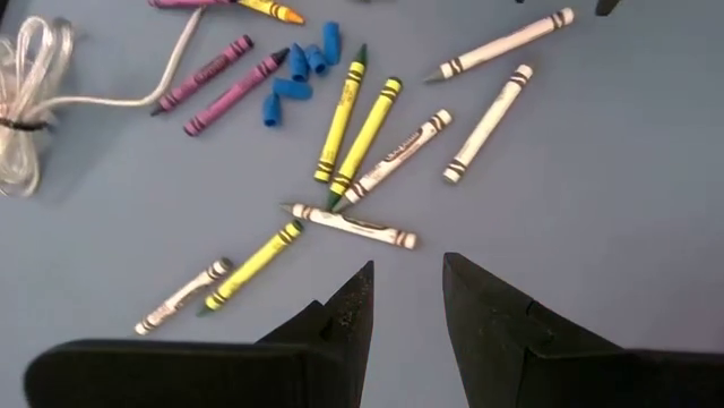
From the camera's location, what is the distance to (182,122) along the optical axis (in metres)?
0.263

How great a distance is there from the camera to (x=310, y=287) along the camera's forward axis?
228 mm

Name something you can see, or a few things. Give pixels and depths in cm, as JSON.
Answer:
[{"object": "grey-white crayon", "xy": [353, 224], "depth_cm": 22.0}]

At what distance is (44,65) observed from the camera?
0.868 ft

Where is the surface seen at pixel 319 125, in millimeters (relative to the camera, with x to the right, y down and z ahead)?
(-30, -54, 239)

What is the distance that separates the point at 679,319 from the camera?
184mm

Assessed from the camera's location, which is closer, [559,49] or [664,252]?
[664,252]

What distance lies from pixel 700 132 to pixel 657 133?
2.0 cm

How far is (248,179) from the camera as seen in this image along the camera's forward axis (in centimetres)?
24.6

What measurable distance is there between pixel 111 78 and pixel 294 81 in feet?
0.518

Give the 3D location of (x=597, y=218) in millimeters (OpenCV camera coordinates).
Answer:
(126, 5, 198)

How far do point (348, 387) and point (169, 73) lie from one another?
11.00 inches

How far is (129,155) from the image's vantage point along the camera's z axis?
0.270 meters

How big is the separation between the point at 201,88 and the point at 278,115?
0.069 metres

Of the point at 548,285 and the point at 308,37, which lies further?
the point at 308,37

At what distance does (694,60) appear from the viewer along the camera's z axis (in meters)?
0.196

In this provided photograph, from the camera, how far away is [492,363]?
7.0cm
